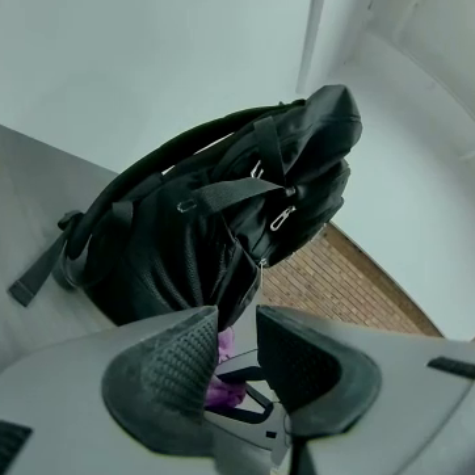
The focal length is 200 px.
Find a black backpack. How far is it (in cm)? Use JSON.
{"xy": [184, 230], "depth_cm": 22.0}
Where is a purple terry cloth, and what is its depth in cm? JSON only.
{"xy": [236, 394], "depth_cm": 18.5}
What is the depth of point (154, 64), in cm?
52.7
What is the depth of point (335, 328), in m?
0.068
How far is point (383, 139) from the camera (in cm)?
162.6
